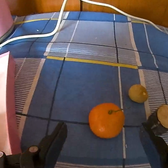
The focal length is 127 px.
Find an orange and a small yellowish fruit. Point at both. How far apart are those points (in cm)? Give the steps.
Orange: at (106, 120), depth ≈ 12.8 cm
Small yellowish fruit: at (138, 93), depth ≈ 16.8 cm
Difference across the image ≈ 5.2 cm
Depth difference = 16.8 - 12.8 = 4.0 cm
Total distance = √(difference across the image² + depth difference²) = √(5.2² + 4.0²) = 6.6 cm
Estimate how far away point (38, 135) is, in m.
0.135
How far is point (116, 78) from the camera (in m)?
0.201
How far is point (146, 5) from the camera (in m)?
0.314
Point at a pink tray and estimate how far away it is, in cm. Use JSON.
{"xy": [9, 90], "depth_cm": 13.9}
